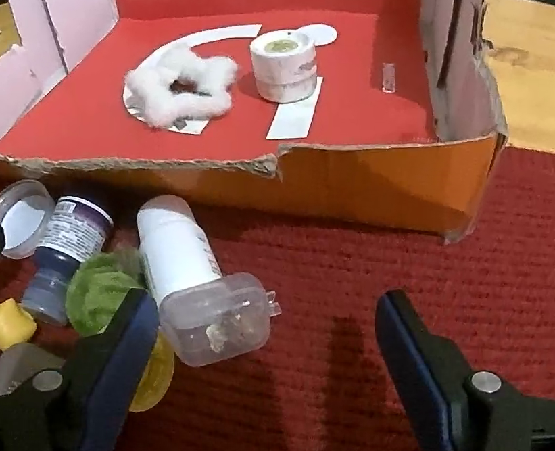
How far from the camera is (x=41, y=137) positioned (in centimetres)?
21.8

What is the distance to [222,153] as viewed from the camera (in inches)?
7.77

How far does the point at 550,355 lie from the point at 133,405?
0.148 meters

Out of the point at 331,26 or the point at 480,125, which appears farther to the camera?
the point at 331,26

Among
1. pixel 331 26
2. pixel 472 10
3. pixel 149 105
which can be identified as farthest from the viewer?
pixel 331 26

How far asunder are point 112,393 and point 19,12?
267 millimetres

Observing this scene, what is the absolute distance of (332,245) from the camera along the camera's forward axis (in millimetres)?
166

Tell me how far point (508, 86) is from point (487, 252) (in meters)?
0.146

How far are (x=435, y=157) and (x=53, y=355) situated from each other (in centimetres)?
14.8

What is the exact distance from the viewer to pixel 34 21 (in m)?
0.233

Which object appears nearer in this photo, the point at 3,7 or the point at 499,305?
the point at 499,305

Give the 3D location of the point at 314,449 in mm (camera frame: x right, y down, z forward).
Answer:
(12, 71, 119)

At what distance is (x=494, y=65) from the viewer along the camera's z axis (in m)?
0.254

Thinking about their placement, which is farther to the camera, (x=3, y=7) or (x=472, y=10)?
(x=3, y=7)

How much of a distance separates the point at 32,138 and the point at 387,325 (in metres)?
0.226

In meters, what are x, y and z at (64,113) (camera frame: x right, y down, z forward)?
(-0.137, -0.070, 0.235)

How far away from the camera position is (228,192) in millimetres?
156

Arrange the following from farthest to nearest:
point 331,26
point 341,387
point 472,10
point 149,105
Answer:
point 331,26 > point 149,105 > point 472,10 > point 341,387

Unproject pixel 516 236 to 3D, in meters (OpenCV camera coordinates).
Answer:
(0.104, 0.007, 0.161)

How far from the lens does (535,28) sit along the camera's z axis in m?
0.297

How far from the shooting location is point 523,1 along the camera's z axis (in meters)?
0.337

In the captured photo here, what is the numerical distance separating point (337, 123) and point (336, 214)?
2.47 inches

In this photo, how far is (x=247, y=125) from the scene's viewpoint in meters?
0.213
